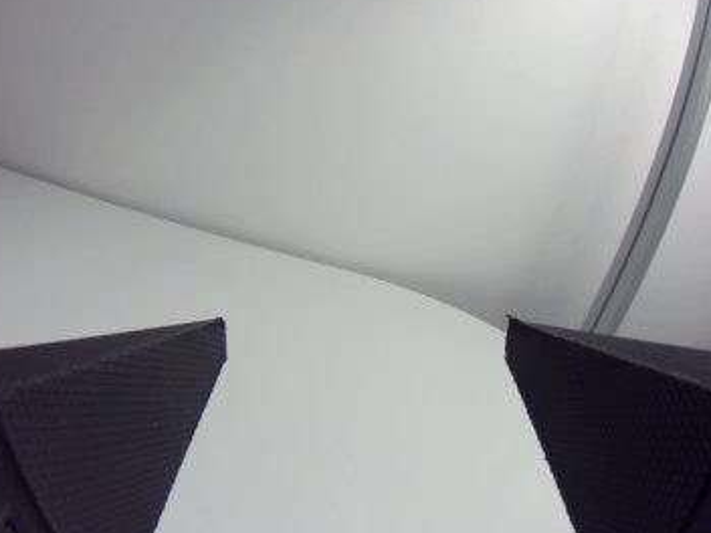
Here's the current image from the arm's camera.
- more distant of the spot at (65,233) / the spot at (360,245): The spot at (360,245).
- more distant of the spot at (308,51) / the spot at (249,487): The spot at (308,51).
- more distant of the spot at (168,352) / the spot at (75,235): The spot at (75,235).
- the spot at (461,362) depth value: 28.1 in.
